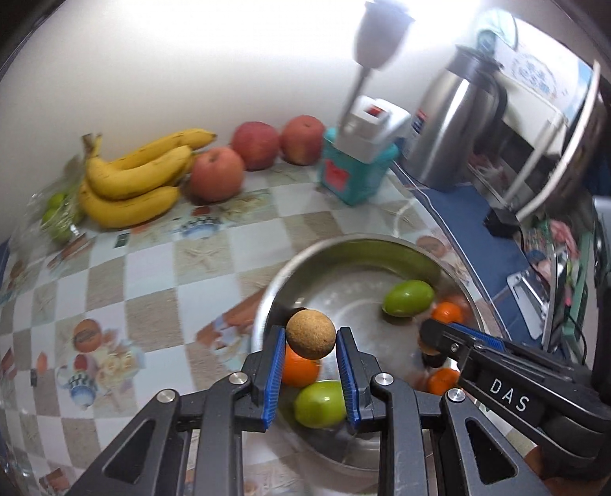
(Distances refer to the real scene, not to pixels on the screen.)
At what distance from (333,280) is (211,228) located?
0.155 metres

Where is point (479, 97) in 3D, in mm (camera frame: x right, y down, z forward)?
(257, -235, 240)

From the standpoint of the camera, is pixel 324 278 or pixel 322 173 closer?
pixel 324 278

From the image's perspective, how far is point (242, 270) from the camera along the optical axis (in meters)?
0.246

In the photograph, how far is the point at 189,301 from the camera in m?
0.218

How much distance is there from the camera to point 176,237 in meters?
0.259

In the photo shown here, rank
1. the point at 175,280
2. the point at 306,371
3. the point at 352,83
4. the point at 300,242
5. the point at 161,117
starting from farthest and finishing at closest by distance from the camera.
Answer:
the point at 352,83, the point at 161,117, the point at 300,242, the point at 175,280, the point at 306,371

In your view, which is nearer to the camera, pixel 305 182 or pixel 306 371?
pixel 306 371

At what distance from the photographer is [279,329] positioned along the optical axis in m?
0.116

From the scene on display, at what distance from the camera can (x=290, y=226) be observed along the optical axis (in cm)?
28.7

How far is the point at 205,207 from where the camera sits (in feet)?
0.967

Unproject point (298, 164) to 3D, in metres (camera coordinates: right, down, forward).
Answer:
(-0.011, -0.131, 0.366)

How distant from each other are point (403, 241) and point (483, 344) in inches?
6.73

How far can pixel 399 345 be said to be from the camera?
0.708 feet

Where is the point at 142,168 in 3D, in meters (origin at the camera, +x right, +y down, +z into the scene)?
(-0.203, -0.105, 0.242)

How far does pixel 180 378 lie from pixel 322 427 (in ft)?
0.431

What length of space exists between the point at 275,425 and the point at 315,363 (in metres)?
0.069

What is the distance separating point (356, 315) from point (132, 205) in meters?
0.300

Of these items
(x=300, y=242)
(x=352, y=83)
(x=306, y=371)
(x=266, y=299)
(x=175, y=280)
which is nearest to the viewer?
(x=306, y=371)

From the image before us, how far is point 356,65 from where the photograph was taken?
351 millimetres

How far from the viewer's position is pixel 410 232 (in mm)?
308

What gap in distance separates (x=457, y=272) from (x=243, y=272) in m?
0.270

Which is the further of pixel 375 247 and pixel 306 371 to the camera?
pixel 375 247
